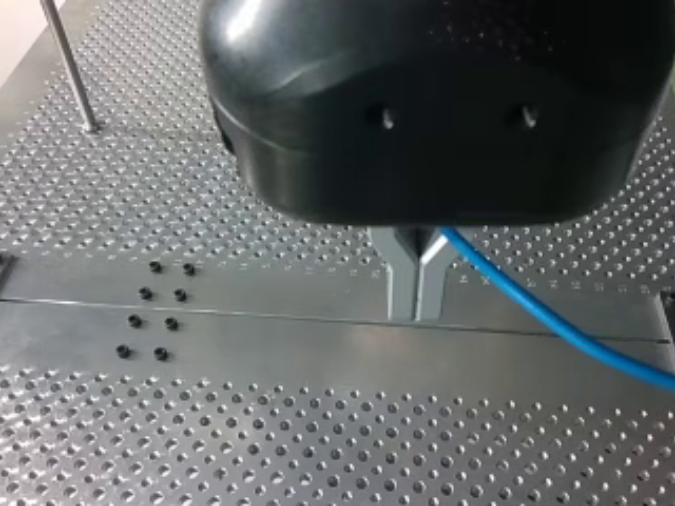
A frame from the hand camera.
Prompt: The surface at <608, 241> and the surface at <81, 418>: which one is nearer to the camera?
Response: The surface at <81, 418> is closest.

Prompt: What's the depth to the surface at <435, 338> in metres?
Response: The depth is 0.53 m.

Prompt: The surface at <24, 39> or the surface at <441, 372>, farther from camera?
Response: The surface at <24, 39> is deeper.

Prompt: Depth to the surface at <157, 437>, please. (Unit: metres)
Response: I'd say 0.47 m.

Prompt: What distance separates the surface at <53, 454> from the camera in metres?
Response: Its depth is about 0.47 m.

